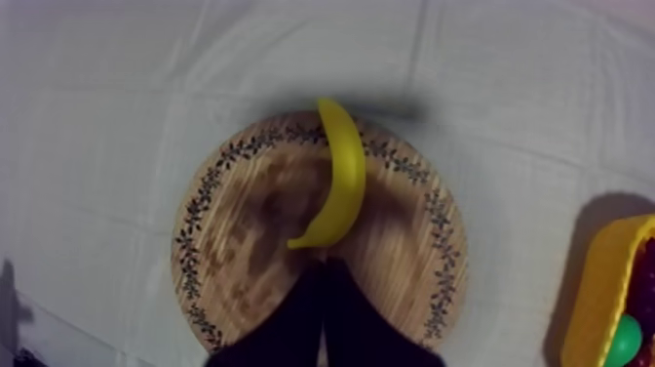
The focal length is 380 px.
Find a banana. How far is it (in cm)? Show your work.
Pixel: (330, 224)
Endpoints: (319, 246), (348, 114)
Size in the image = sqrt((348 - 319)**2 + (246 - 114)**2) = 135 px
Physical size ~ 12.8 cm
Depth = focal length * physical size / size in the image = 380 * 12.8 / 135 = 36.0 cm
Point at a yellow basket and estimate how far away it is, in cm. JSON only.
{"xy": [617, 245], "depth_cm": 27.3}
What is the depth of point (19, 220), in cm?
42.4
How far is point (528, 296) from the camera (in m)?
0.35
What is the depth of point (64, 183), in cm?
41.6
